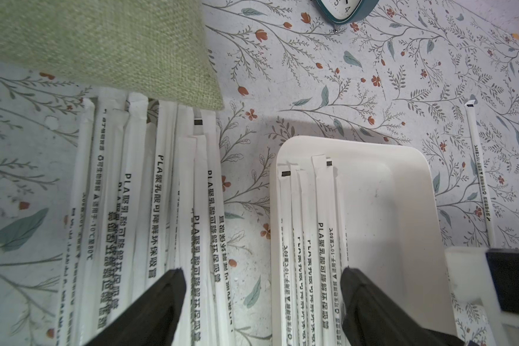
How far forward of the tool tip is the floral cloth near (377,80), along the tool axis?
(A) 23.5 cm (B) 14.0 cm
A
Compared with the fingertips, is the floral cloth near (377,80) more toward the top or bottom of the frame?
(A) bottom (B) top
B
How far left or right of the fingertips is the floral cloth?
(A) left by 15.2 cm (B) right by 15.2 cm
B
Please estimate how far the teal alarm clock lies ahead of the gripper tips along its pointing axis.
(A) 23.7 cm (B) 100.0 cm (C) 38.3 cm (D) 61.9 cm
A
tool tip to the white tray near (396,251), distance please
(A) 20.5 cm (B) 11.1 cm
A
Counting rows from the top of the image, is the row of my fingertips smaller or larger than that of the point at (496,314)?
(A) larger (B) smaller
B
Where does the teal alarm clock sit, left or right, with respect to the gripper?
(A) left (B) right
B
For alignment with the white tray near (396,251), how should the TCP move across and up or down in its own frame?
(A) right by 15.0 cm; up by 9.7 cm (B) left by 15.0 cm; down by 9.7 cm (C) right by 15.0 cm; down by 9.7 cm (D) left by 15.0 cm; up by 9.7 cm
C
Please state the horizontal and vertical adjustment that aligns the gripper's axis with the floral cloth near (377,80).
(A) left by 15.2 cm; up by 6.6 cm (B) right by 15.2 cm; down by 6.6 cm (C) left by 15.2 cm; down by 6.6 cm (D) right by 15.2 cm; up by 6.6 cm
D
